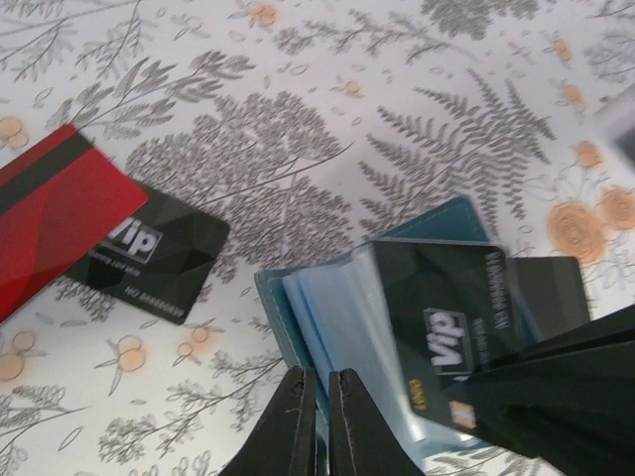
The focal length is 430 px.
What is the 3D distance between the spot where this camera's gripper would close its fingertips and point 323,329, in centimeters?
4.9

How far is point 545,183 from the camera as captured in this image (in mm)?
262

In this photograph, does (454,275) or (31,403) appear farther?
(31,403)

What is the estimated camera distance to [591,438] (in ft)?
0.44

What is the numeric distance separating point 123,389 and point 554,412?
16.5cm

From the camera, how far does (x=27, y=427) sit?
16.9 centimetres

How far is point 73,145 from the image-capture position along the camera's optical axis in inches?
7.88

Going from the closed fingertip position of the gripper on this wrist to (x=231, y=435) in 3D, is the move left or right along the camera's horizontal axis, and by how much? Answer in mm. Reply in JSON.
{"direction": "left", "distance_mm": 39}

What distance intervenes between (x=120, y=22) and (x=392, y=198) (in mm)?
171

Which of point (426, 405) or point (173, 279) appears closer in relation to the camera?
point (426, 405)

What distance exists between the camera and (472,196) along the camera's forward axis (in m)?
0.25

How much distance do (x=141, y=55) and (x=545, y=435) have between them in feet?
0.80

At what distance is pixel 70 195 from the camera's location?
195 millimetres

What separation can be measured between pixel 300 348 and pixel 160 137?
13.3 cm

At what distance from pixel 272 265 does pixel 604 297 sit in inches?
7.74

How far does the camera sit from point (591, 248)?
0.846 ft

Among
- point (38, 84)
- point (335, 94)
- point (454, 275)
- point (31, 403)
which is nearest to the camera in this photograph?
point (454, 275)

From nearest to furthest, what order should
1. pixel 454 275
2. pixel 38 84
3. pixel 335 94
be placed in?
1. pixel 454 275
2. pixel 38 84
3. pixel 335 94

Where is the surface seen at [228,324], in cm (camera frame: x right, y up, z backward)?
(-4.1, -4.0, -19.8)

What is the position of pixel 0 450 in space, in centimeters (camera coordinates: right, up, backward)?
(-12.4, -8.3, -16.5)

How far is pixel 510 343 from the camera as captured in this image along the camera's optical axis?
0.14m

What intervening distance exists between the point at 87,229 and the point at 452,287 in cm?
15.9

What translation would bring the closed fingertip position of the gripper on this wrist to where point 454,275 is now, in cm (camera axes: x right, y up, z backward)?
(4.6, 2.1, -5.5)

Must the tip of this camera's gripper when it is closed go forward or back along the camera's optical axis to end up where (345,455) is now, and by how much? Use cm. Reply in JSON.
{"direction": "back", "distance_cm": 3.5}

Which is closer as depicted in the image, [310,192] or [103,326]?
[103,326]

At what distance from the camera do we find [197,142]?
216 mm

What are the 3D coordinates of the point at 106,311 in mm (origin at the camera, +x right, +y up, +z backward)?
(-92, -32, -187)
